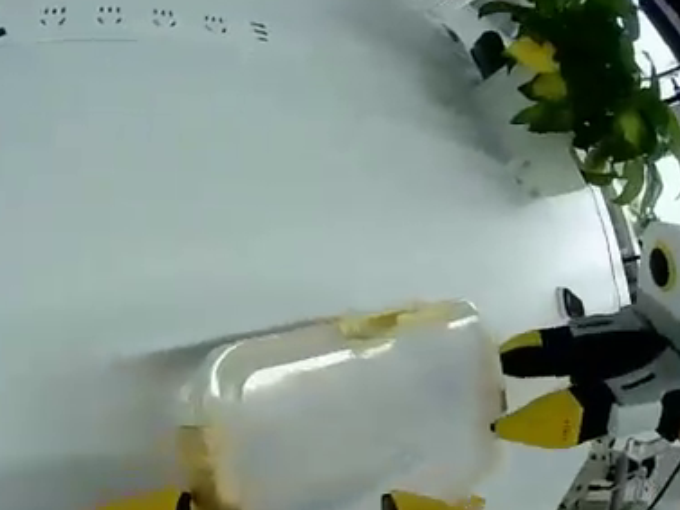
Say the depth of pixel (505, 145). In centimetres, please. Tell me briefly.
It's roughly 50 cm from the lens.
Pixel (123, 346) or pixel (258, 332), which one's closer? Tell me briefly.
Pixel (123, 346) is closer.
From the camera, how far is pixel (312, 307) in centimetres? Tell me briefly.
It's 22 cm away.
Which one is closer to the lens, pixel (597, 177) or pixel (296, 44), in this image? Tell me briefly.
Should be pixel (296, 44).
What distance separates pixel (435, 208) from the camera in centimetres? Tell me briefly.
It's about 34 cm away.
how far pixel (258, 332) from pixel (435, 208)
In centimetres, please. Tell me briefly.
My estimate is 21 cm.
